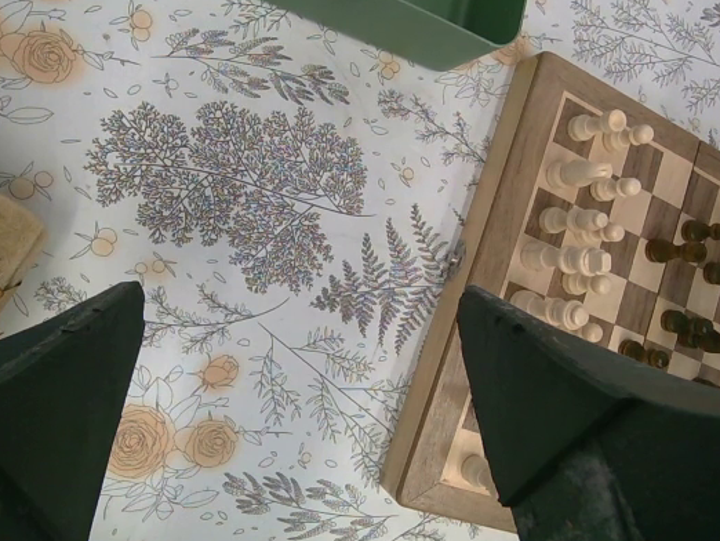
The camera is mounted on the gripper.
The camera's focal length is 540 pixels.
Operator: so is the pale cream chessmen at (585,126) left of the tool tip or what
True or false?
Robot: False
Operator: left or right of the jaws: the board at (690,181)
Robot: Right
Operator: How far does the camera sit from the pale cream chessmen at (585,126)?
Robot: 33 centimeters
